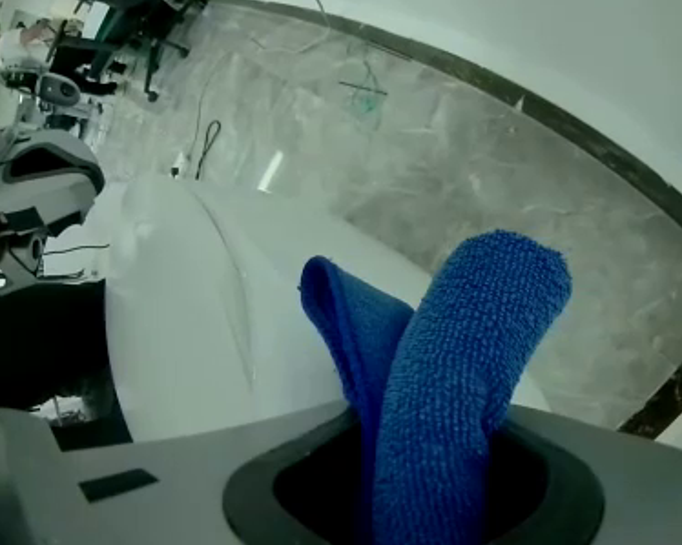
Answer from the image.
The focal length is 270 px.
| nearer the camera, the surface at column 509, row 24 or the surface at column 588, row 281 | surface at column 509, row 24 |
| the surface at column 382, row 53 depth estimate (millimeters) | 590 |
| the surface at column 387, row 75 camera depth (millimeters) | 584 |
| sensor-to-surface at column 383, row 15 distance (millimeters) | 437 |
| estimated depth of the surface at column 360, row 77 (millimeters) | 631 |
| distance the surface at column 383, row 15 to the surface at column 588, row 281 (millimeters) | 667 |
